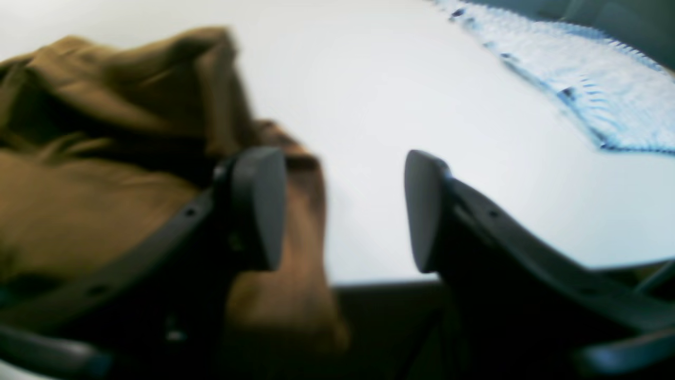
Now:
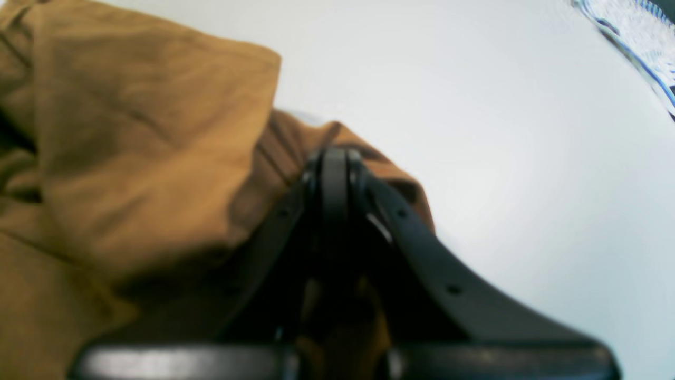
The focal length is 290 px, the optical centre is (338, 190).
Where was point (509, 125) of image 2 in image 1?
[401, 134]
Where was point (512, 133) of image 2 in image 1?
[402, 138]
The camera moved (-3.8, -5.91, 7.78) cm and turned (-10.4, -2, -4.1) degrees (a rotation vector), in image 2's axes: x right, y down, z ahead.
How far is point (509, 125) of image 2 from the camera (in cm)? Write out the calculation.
Same point in image 1: (401, 134)
Lens distortion: small
Without the rotation = (401, 134) rotated by (10.4, 2, 4.1) degrees = (421, 81)
Parallax in x = 421 - 509 = -88 px
Pixels from centre = 421 - 338 = 83 px
Depth = (focal length * move right - pixels from centre * move ahead) / parallax = (290 * (-3.8) - 83 * 7.78) / (-88) = (-1102 - 645.74) / (-88) = -1747.74 / (-88) = 19.9 cm
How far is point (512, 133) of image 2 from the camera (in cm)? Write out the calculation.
Same point in image 1: (402, 138)
Lens distortion: small
Without the rotation = (402, 138) rotated by (10.4, 2, 4.1) degrees = (422, 86)
Parallax in x = 422 - 512 = -90 px
Pixels from centre = 422 - 338 = 84 px
Depth = (focal length * move right - pixels from centre * move ahead) / parallax = (290 * (-3.8) - 84 * 7.78) / (-90) = (-1102 - 653.52) / (-90) = -1755.52 / (-90) = 19.5 cm
